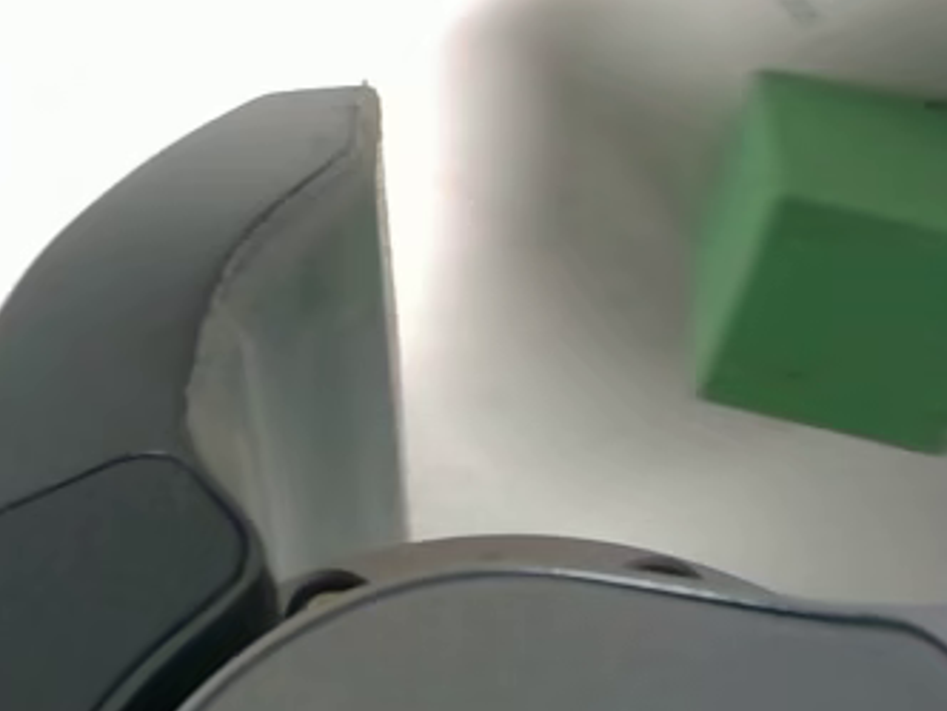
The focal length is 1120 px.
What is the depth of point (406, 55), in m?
0.196
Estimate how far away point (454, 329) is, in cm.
22.7
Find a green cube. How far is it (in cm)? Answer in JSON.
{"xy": [885, 244], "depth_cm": 15.3}
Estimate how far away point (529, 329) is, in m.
0.223
